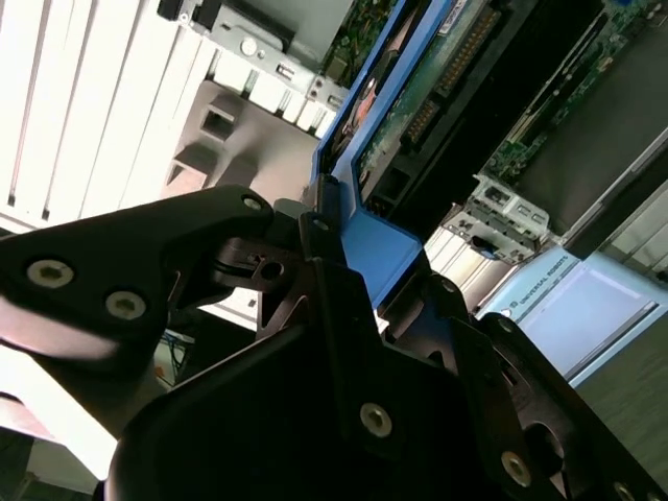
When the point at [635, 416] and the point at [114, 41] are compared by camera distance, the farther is the point at [635, 416].
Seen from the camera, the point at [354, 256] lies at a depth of thirteen centimetres.
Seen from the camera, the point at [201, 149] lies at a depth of forty-six centimetres.
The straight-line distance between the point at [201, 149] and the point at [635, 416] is two hundred thirty-nine centimetres.
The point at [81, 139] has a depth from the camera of forty-six centimetres.
